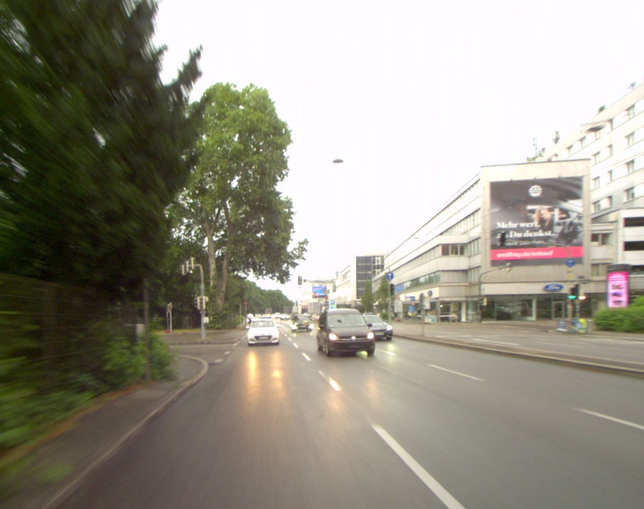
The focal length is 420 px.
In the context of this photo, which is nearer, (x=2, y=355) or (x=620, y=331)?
(x=2, y=355)

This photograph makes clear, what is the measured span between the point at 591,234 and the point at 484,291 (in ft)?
44.1

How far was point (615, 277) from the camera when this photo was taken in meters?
35.6

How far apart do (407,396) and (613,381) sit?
193 inches

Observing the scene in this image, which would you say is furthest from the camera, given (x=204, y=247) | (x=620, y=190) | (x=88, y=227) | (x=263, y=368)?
(x=620, y=190)

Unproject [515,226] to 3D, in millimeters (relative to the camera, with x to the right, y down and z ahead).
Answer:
(22035, -2759, 54226)

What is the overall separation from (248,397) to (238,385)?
1424 millimetres

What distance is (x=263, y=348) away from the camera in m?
20.4

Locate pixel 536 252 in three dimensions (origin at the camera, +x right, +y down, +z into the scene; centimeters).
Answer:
(2444, 21, 5384)

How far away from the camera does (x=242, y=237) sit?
4535 cm

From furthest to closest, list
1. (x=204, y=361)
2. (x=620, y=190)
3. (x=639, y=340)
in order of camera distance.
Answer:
(x=620, y=190)
(x=639, y=340)
(x=204, y=361)

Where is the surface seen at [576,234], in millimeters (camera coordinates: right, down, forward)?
(28534, -1771, 54103)

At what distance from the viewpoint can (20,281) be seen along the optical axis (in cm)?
578

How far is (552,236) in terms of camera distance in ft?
177

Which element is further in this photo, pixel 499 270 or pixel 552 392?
pixel 499 270

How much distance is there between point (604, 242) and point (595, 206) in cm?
1226

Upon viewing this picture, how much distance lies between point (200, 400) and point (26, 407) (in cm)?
368

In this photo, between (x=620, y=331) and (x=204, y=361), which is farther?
(x=620, y=331)

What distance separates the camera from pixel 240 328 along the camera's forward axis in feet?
155

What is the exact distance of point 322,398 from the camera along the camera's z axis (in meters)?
8.17

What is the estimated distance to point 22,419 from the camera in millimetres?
4713

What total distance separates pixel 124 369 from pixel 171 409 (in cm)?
187

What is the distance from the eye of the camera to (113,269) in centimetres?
727
